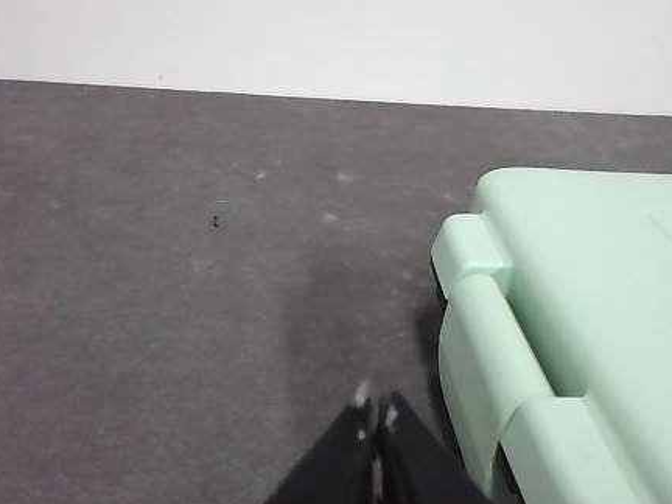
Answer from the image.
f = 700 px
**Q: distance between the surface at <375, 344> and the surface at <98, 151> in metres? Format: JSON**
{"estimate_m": 0.306}

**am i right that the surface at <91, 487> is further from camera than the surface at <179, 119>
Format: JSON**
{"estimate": false}

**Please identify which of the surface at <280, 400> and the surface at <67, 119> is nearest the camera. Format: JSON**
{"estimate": "surface at <280, 400>"}

